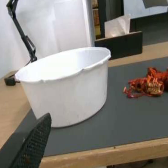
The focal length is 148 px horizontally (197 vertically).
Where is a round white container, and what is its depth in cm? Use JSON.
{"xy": [66, 83], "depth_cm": 27.2}
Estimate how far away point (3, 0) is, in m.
0.788
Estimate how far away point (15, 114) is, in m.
0.415
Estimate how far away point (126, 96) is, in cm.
38.3
